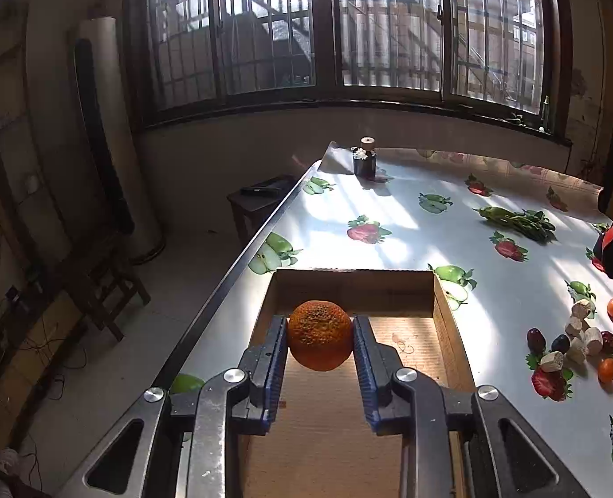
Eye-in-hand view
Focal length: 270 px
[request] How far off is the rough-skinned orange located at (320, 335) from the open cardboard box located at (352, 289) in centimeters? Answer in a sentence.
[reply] The straight-line distance between the open cardboard box located at (352, 289) and the rough-skinned orange located at (320, 335) is 23.9 cm.
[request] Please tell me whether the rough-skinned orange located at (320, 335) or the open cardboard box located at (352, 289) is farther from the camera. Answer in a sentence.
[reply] In this photo, of the rough-skinned orange located at (320, 335) and the open cardboard box located at (352, 289), the more distant one is the open cardboard box.
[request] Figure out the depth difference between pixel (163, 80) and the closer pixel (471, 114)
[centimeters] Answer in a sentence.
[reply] Subtracting the depth of pixel (471, 114) from that of pixel (163, 80) gives 49.2 cm.
